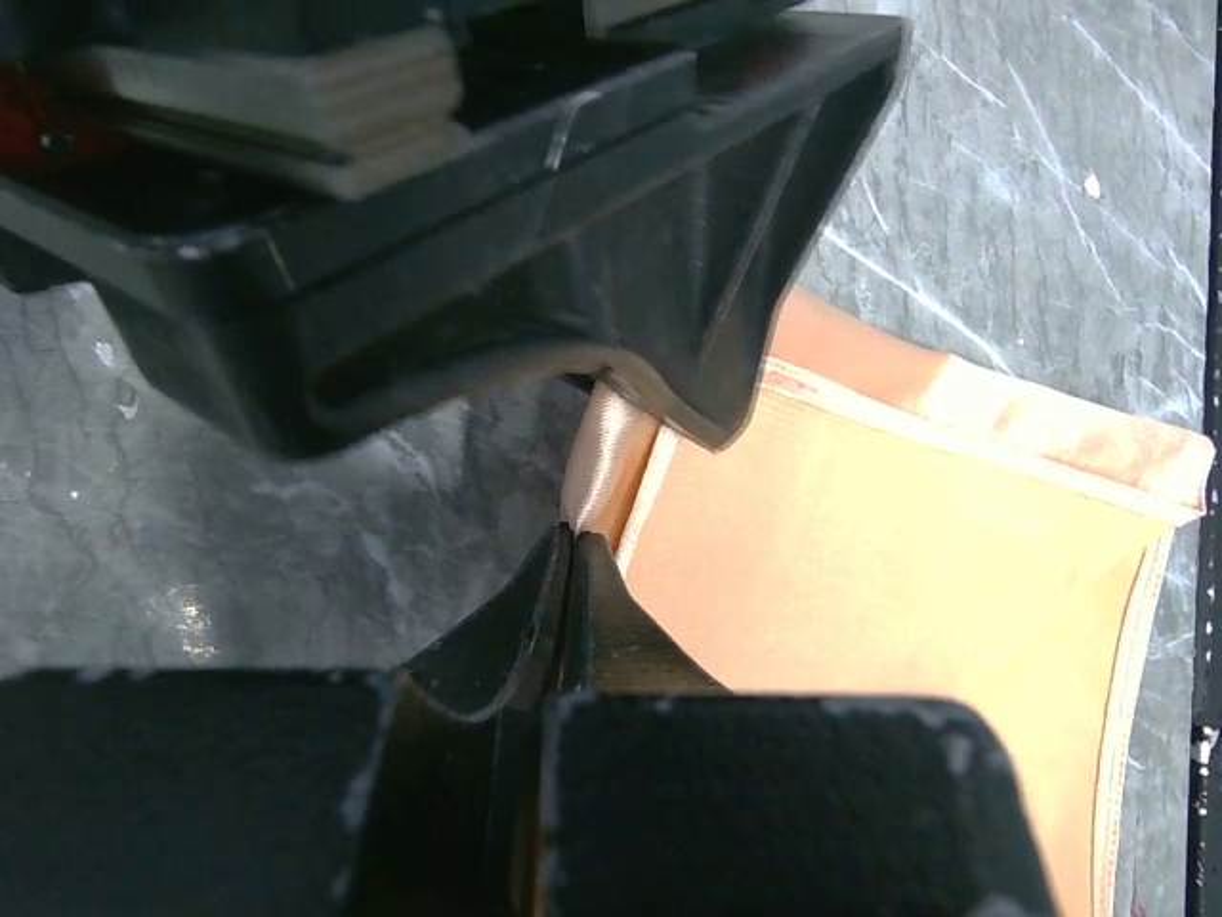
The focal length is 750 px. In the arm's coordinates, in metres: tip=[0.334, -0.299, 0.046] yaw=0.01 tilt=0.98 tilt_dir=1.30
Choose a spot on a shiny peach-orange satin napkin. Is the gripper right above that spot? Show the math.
Shiny peach-orange satin napkin: pixel (927, 524)
Spot straight below the gripper: (533, 542)
Error right in the image ≈ 0.125 m
Error up in the image ≈ 0.004 m
Image right, in the arm's axes = (cos(yaw), sin(yaw)) = (cos(0.01), sin(0.01)) = (1.000, 0.010)
Image up, in the arm's axes = (-sin(yaw), cos(yaw)) = (-0.010, 1.000)
Move = error right × image right + error up × image up = 0.125 × (1.000, 0.010) + 0.004 × (-0.010, 1.000) = (0.125, 0.005) m
New position = tip + move = (0.334, -0.299) + (0.125, 0.005) = (0.459, -0.294) m
Length of the move = √(0.125² + 0.005²) = 0.125 m
Lined up (within 0.02 m)? 0.125 ≥ 0.02, so no
